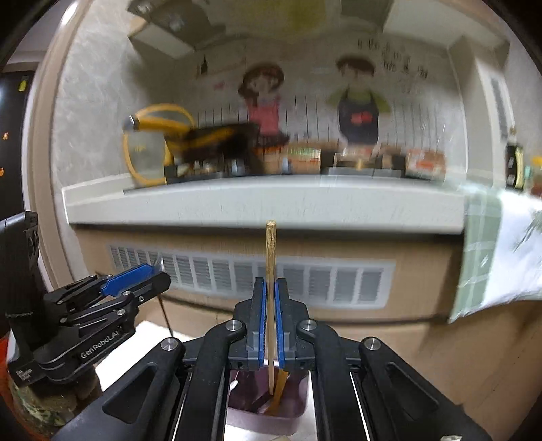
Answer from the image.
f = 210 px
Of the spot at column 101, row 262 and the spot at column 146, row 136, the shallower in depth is the spot at column 101, row 262.
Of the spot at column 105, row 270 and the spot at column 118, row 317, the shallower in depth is the spot at column 118, row 317.
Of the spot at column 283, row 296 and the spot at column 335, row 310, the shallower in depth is the spot at column 283, row 296.
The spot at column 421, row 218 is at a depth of 201 millimeters.
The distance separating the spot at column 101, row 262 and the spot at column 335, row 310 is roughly 579 millimeters.
